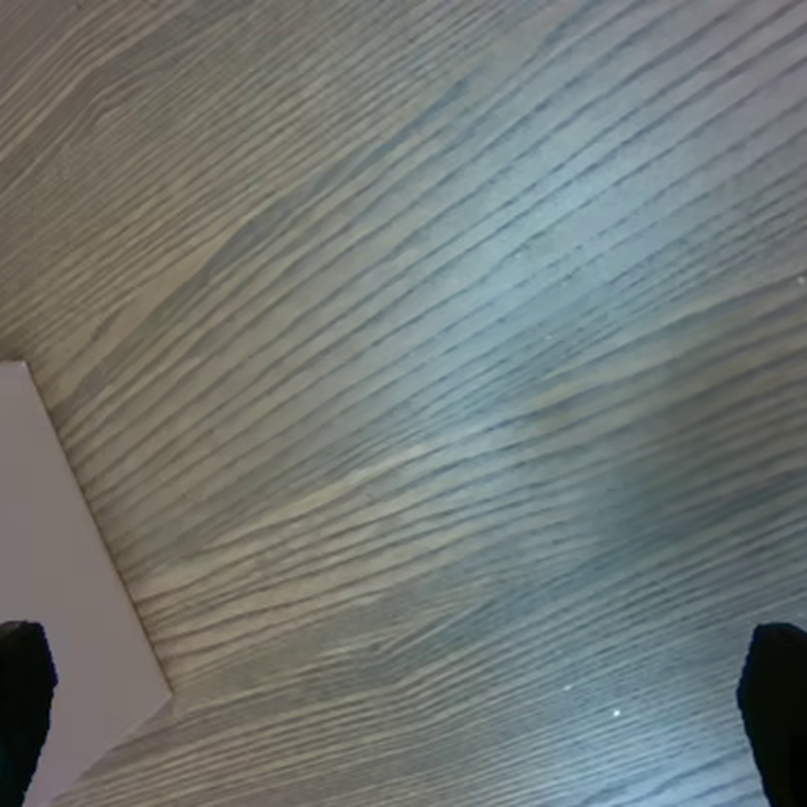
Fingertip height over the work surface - 206 mm
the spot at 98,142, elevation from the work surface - 0 mm
